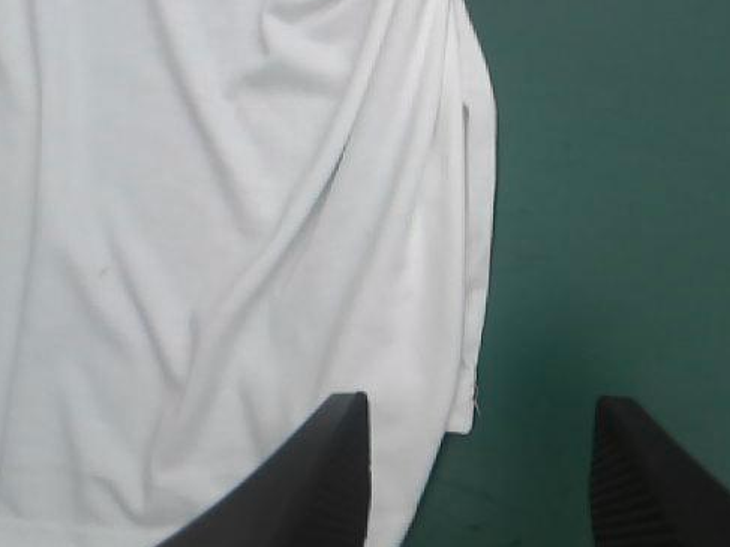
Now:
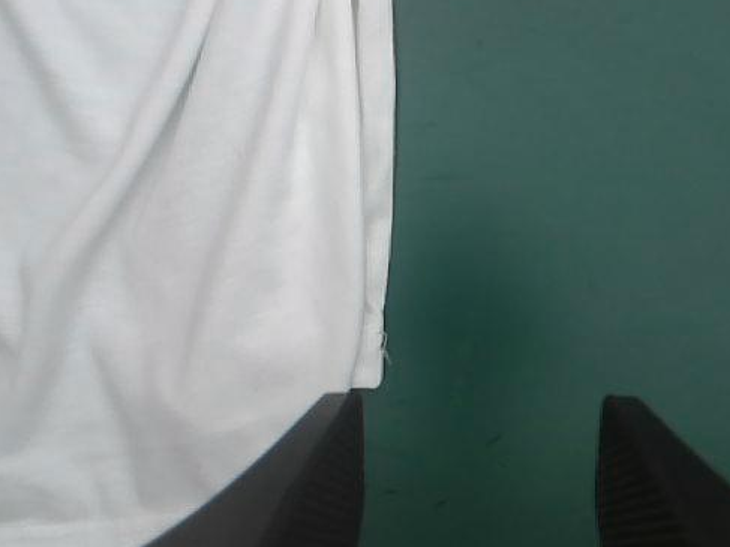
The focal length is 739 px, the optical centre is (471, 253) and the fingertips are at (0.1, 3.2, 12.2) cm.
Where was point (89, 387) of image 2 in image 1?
[234, 418]
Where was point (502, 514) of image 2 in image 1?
out of view
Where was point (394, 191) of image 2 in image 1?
[491, 266]
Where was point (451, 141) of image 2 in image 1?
[541, 226]
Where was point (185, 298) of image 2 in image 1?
[317, 348]
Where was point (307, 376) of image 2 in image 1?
[410, 418]
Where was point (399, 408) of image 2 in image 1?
[486, 453]
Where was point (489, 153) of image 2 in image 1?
[572, 237]
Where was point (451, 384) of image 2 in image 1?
[531, 434]
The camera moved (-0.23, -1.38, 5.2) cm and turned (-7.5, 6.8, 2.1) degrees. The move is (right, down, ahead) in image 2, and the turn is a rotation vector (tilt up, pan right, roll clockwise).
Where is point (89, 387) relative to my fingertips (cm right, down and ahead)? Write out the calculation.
In image 1: (234, 418)
Lens distortion: small
Corrected for the turn = (234, 418) rotated by (7.5, -6.8, -2.1) degrees = (144, 334)
Parallax in x = 144 - 89 = 55 px
Pixels from centre = 144 - 471 = -327 px
Depth = (focal length × move right - pixels from centre × move ahead) / parallax = (739 × (-0.23) - (-327) × 5.2) / 55 = (-169.97 - (-1700.4)) / 55 = 1530.43 / 55 = 27.8 cm
Right of the camera ≈ -14.2 cm
Down from the camera ≈ 5.0 cm
Offset = (right, down, depth) - fingertips = (-14.2, 5.0, 27.8) - (0.1, 3.2, 12.2) = (-14.3, 1.8, 15.6) cm
Between the fingers? no
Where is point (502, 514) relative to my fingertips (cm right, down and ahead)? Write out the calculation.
In image 1: out of view, so can't triangulate
Depth ≈ 28.8 cm
Right of the camera = (x - centre x) × depth / focal length = (502 - 471) × 28.8 / 739 = 1.2 cm
Down from the camera = (y - centre y) × depth / focal length = (514 - 253) × 28.8 / 739 = 10.2 cm
Offset = (right, down, depth) - fingertips = (1.2, 10.2, 28.8) - (0.1, 3.2, 12.2) = (1.1, 7.0, 16.6) cm
Between the fingers? no
